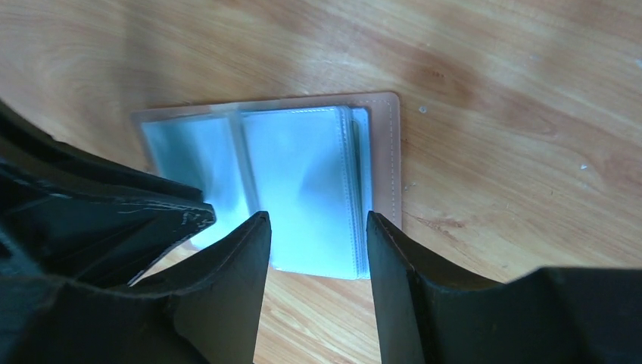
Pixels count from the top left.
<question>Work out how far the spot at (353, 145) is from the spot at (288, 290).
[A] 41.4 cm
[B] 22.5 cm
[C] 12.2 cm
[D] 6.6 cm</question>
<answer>C</answer>
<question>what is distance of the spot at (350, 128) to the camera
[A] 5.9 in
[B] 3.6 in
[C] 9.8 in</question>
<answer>A</answer>
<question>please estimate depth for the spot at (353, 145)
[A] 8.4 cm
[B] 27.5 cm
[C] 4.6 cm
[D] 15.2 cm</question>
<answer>D</answer>
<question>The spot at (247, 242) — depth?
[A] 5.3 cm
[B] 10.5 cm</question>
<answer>B</answer>
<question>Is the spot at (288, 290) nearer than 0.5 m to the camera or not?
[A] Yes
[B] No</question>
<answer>A</answer>
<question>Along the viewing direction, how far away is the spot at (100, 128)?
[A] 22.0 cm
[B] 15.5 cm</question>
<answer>A</answer>
